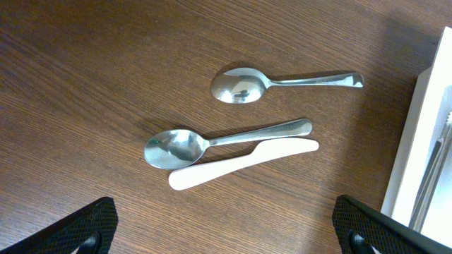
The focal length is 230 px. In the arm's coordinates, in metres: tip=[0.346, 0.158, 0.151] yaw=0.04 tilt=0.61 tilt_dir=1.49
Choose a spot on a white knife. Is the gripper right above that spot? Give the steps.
White knife: pixel (188, 176)
Going straight down, the gripper lands at: (214, 179)
Gap right in the picture ~ -0.028 m
Gap up in the picture ~ 0.003 m
Picture right, in the arm's axes = (cos(yaw), sin(yaw)) = (cos(0.04), sin(0.04)) = (0.999, 0.040)
Picture up, in the arm's axes = (-sin(yaw), cos(yaw)) = (-0.040, 0.999)
Move = gap right * picture right + gap up * picture up = -0.028 * (0.999, 0.040) + 0.003 * (-0.040, 0.999) = (-0.028, 0.002) m
New position = tip + move = (0.346, 0.158) + (-0.028, 0.002) = (0.318, 0.160) m
Length of the move = sqrt((-0.028)**2 + 0.002**2) = 0.028 m
Lined up (within 0.02 m)? 0.028 >= 0.02, so no
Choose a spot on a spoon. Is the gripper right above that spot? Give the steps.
Spoon: pixel (239, 87)
Going straight down, the gripper lands at: (214, 179)
Gap right in the picture ~ 0.026 m
Gap up in the picture ~ 0.106 m
Picture right, in the arm's axes = (cos(yaw), sin(yaw)) = (cos(0.04), sin(0.04)) = (0.999, 0.040)
Picture up, in the arm's axes = (-sin(yaw), cos(yaw)) = (-0.040, 0.999)
Move = gap right * picture right + gap up * picture up = 0.026 * (0.999, 0.040) + 0.106 * (-0.040, 0.999) = (0.022, 0.107) m
New position = tip + move = (0.346, 0.158) + (0.022, 0.107) = (0.368, 0.265) m
Length of the move = sqrt(0.022**2 + 0.107**2) = 0.109 m
Lined up (within 0.02 m)? 0.109 >= 0.02, so no
